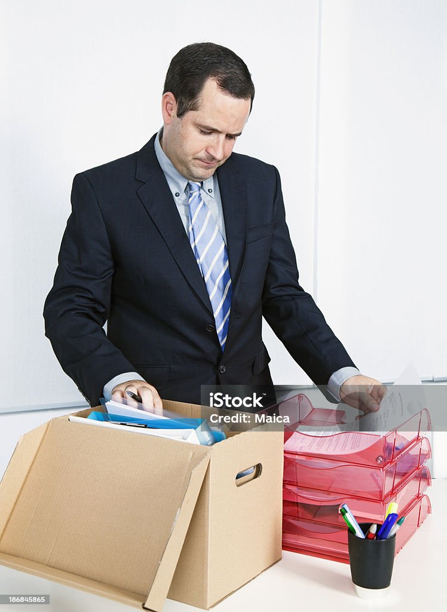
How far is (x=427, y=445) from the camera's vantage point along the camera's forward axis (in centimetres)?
136

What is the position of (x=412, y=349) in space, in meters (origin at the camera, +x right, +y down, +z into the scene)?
(0.83, 0.19, 2.99)

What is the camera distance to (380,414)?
1312 millimetres

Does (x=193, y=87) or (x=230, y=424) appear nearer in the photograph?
(x=230, y=424)

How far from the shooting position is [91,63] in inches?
93.5

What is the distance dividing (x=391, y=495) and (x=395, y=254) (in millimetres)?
1916

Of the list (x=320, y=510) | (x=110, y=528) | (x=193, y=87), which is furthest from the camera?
(x=193, y=87)

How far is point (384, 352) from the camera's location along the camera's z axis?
295cm

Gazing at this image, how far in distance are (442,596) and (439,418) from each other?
2.06m

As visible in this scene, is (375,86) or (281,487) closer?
(281,487)

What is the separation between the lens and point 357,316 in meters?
2.88

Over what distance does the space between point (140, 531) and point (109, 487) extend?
9cm

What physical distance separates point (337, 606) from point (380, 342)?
2.02 meters

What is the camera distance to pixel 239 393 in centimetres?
196

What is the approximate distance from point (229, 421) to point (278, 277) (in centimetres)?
83

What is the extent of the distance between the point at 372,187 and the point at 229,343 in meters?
1.31

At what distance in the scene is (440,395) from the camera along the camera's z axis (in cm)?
305

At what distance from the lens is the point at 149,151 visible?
1867mm

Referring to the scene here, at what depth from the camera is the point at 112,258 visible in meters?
1.80

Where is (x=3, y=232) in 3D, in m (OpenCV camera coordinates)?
(-0.74, -0.25, 2.30)

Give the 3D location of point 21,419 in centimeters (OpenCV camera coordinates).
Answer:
(-70, 40, 238)

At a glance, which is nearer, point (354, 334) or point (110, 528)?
point (110, 528)

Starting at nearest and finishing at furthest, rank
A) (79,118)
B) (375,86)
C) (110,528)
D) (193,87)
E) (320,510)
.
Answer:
1. (110,528)
2. (320,510)
3. (193,87)
4. (79,118)
5. (375,86)
